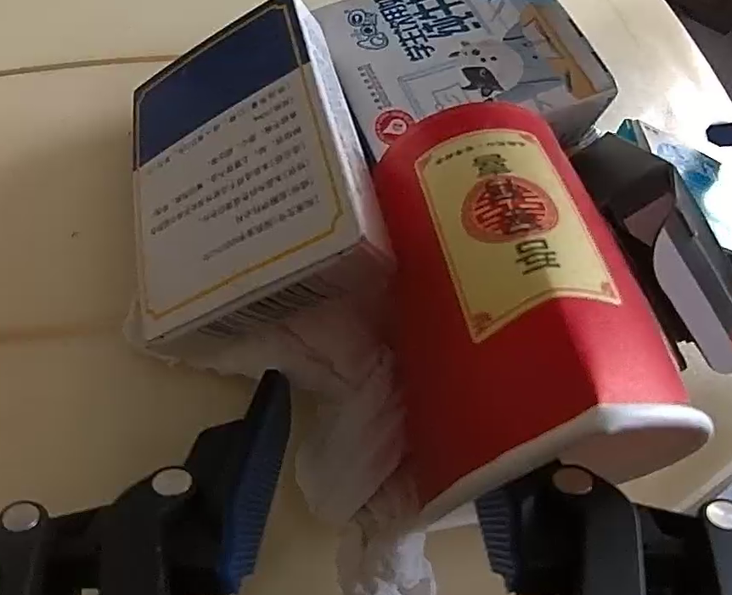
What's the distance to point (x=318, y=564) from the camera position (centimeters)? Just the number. 13.2
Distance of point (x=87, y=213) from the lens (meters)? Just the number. 0.143
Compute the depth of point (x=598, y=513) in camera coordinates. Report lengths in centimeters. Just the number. 6.8
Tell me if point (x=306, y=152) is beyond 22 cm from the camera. No.
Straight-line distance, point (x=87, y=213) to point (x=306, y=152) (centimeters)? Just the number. 8.1
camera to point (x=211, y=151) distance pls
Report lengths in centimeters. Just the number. 12.0
